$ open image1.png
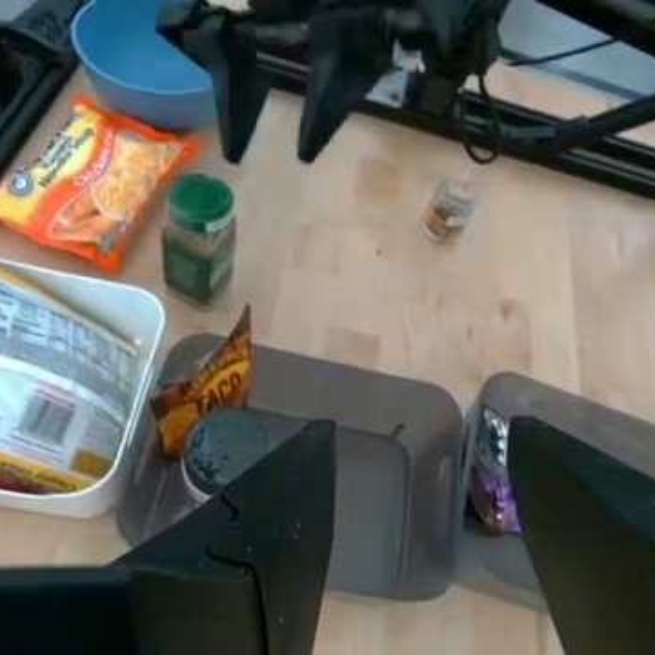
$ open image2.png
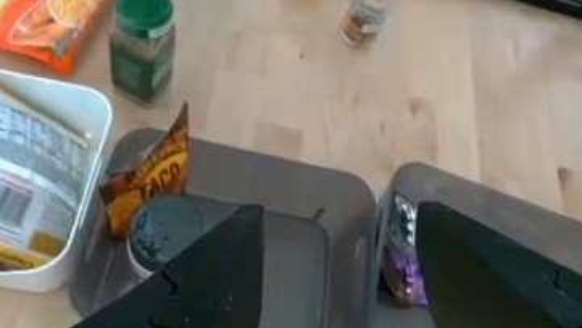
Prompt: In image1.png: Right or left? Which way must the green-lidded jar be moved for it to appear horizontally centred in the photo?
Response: right

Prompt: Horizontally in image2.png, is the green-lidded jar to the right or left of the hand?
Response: left

